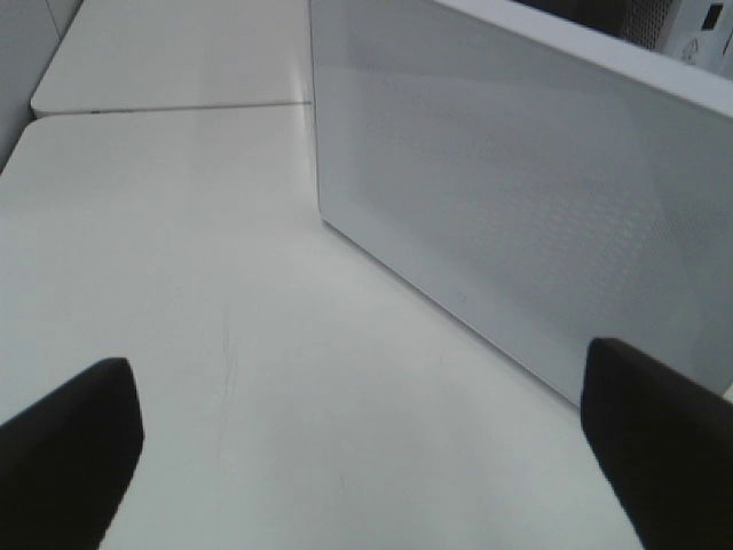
Q1. Quick one: depth of the door at column 515, row 195 (metres)?
A1. Approximately 0.348 meters

Q2. What is the range offset of the surface at column 452, row 457 behind the surface at column 662, row 327 (metres)?
A2. Approximately 0.075 meters

Q3. What depth would a depth sensor at the camera report for the surface at column 572, row 127 (metres)?
A3. Approximately 0.295 meters

Q4. If you measured straight from the surface at column 123, row 450 to the surface at column 269, row 96 with a ruler, what would you get (metres)?
A4. Approximately 0.642 meters

Q5. how much deeper in the frame is the surface at column 269, row 96 than the surface at column 123, row 450
(Unit: metres)
A5. Approximately 0.595 meters

Q6. Could you work out the distance between the door at column 515, row 195 and the surface at column 452, row 457 (metres)?
A6. Approximately 0.186 meters

Q7. please estimate depth for the surface at column 551, row 344
(Unit: metres)
A7. Approximately 0.399 meters

